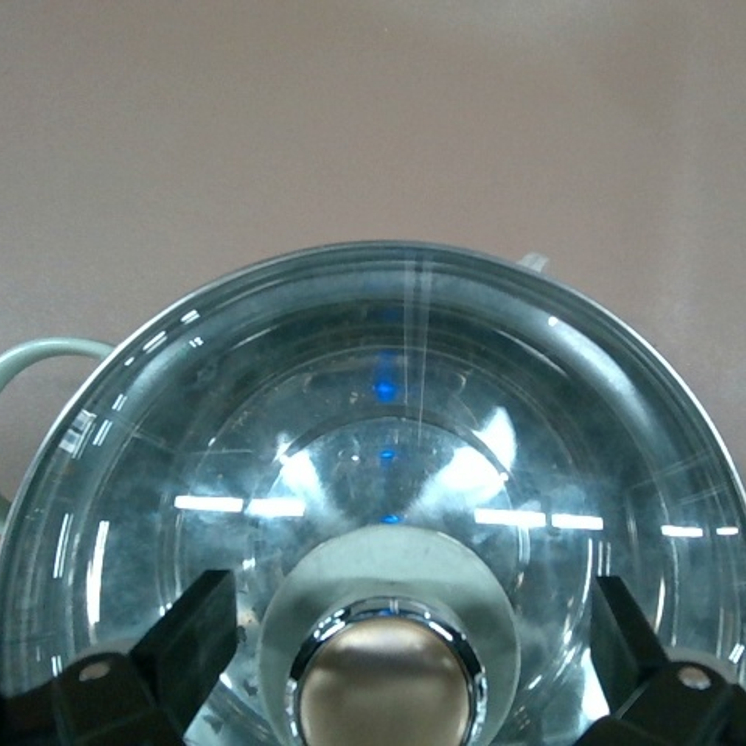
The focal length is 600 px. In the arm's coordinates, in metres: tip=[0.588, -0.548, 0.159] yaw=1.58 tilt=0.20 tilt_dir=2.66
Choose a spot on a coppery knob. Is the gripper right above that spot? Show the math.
Coppery knob: pixel (387, 684)
Where the gripper would land: (414, 607)
Error right in the picture ≈ -0.007 m
Error up in the picture ≈ -0.007 m
Picture right, in the arm's axes = (cos(yaw), sin(yaw)) = (cos(1.58), sin(1.58)) = (-0.009, 1.000)
Picture up, in the arm's axes = (-sin(yaw), cos(yaw)) = (-1.000, -0.009)
Move = error right × picture right + error up × picture up = -0.007 × (-0.009, 1.000) + (-0.007) × (-1.000, -0.009) = (0.007, -0.007) m
New position = tip + move = (0.588, -0.548) + (0.007, -0.007) = (0.595, -0.555) m
Length of the move = √(0.007² + (-0.007)²) = 0.010 m
Lined up (within 0.02 m)? 0.010 < 0.02, so yes
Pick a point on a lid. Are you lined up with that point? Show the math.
Lid: pixel (417, 404)
Where the gripper would land: (414, 607)
Error right in the picture ≈ 0.004 m
Error up in the picture ≈ 0.057 m
Picture right, in the arm's axes = (cos(yaw), sin(yaw)) = (cos(1.58), sin(1.58)) = (-0.009, 1.000)
Picture up, in the arm's axes = (-sin(yaw), cos(yaw)) = (-1.000, -0.009)
Move = error right × picture right + error up × picture up = 0.004 × (-0.009, 1.000) + 0.057 × (-1.000, -0.009) = (-0.057, 0.003) m
New position = tip + move = (0.588, -0.548) + (-0.057, 0.003) = (0.531, -0.545) m
Length of the move = √((-0.057)² + 0.003²) = 0.057 m
Lined up (within 0.02 m)? 0.057 ≥ 0.02, so no
